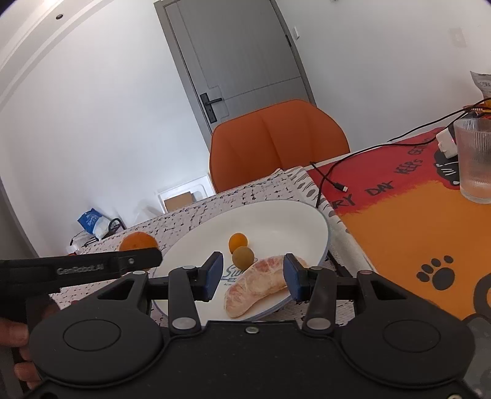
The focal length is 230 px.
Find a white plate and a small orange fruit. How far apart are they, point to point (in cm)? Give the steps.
White plate: pixel (276, 227), depth ≈ 29.2 cm
Small orange fruit: pixel (237, 240), depth ≈ 28.5 cm
Gap in the image plane ≈ 5.2 cm
Depth gap = 29.2 − 28.5 = 0.7 cm
Distance = √(gap in the image plane² + depth gap²) = √(5.2² + 0.7²) = 5.2 cm
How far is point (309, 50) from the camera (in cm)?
124.3
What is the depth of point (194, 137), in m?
1.648
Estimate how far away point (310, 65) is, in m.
1.346
